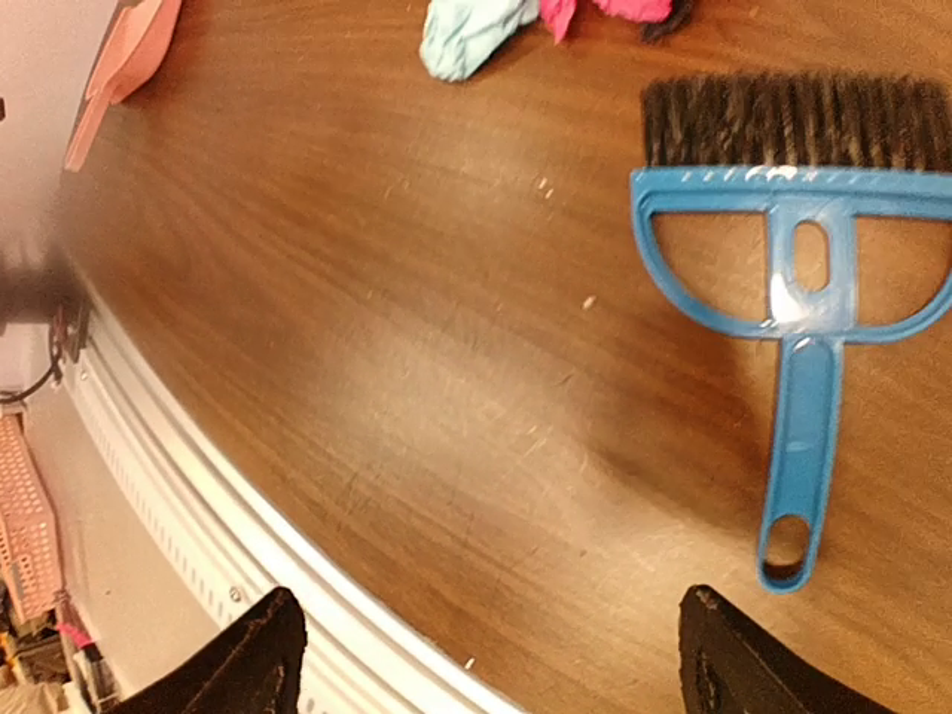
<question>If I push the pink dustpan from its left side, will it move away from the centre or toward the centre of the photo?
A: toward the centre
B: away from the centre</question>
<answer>A</answer>
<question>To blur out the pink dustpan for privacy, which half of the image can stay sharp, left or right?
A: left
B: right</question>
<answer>B</answer>
